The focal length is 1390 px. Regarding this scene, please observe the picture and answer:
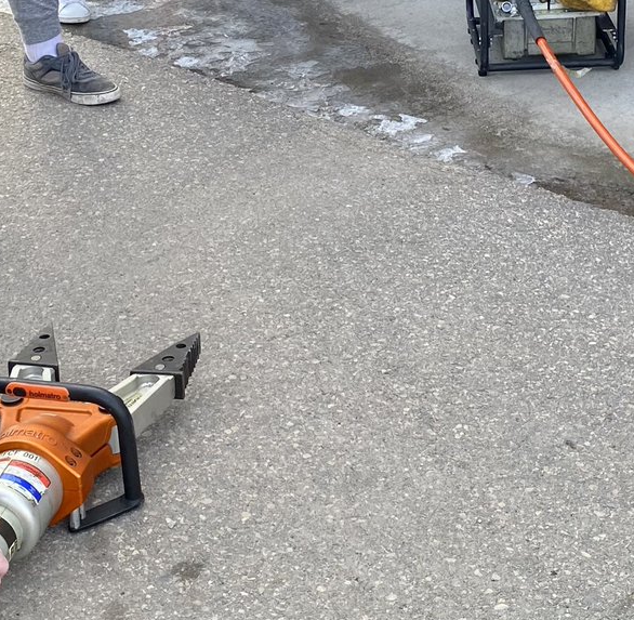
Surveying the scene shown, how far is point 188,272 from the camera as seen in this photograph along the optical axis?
3.39 meters

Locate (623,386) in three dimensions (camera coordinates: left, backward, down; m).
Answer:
(-0.63, -2.91, 0.16)

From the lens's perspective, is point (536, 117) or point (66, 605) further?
point (536, 117)

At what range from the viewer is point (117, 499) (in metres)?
2.58

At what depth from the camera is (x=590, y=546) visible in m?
2.48

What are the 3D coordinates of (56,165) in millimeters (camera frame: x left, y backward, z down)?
(752, -3969, -418)

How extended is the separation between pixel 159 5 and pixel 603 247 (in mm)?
2383

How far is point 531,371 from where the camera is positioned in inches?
116

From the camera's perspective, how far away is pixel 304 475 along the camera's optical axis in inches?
105

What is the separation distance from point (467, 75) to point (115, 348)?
1843mm

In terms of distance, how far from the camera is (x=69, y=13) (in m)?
4.95

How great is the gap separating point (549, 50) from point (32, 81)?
5.36 feet

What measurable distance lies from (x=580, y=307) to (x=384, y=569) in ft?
3.27

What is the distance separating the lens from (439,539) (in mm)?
2505

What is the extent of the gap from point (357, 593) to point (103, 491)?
1.84ft

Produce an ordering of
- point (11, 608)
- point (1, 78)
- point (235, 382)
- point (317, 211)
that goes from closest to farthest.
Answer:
point (11, 608), point (235, 382), point (317, 211), point (1, 78)

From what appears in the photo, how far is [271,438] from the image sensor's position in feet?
9.12

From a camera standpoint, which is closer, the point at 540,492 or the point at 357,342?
the point at 540,492

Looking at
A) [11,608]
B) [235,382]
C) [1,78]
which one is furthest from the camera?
[1,78]

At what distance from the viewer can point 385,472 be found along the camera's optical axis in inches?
105

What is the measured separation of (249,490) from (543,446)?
579mm

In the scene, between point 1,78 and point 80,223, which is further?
point 1,78

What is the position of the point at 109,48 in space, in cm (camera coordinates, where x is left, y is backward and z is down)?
(73, -480, -92)
